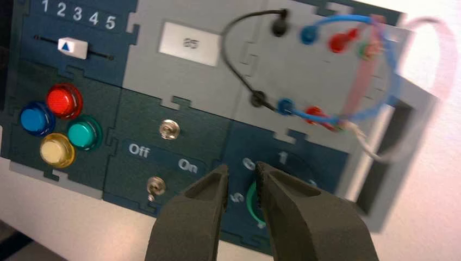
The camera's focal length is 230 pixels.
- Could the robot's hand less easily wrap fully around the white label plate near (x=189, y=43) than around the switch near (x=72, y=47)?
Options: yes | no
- yes
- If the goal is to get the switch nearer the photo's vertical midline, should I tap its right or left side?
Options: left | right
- left
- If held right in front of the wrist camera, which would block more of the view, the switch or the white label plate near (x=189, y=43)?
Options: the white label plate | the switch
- the white label plate
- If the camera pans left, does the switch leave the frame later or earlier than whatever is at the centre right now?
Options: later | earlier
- later
